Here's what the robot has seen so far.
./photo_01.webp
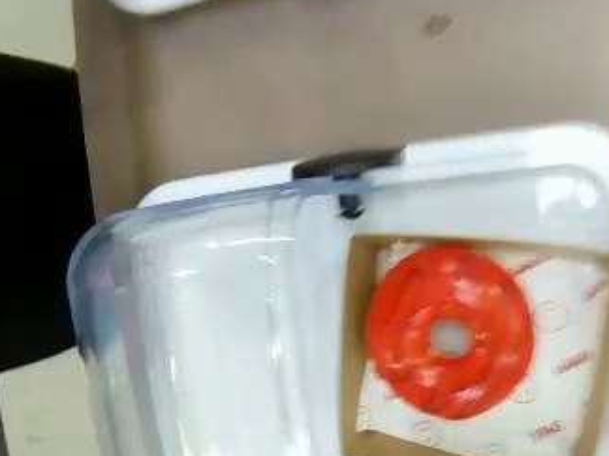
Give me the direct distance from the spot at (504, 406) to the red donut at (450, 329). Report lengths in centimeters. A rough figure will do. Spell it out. six centimetres
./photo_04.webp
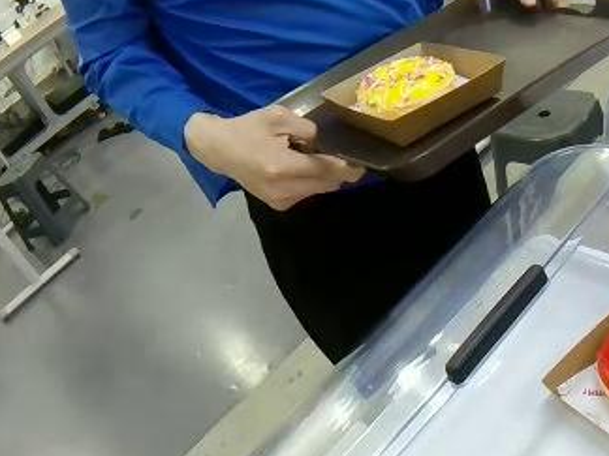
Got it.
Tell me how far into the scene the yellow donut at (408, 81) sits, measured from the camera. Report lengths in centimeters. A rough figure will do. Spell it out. sixty centimetres
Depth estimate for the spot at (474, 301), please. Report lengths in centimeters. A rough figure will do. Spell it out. forty-one centimetres
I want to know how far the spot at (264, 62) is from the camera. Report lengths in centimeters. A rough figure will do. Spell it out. seventy-five centimetres
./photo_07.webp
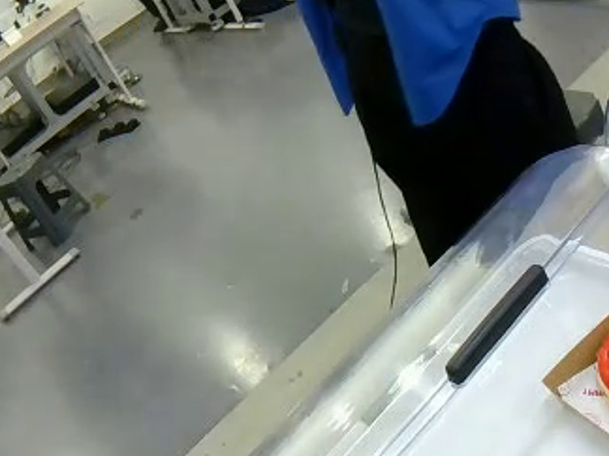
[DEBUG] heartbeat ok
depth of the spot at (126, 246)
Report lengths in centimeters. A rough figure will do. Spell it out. three hundred three centimetres
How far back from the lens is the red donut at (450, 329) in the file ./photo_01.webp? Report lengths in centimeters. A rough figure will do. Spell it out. thirty-five centimetres
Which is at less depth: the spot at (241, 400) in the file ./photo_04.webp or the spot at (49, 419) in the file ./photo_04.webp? the spot at (241, 400) in the file ./photo_04.webp
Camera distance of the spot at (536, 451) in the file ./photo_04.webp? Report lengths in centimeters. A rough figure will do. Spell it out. fifty-one centimetres
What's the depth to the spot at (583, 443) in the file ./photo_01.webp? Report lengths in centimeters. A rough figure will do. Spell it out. thirty-four centimetres
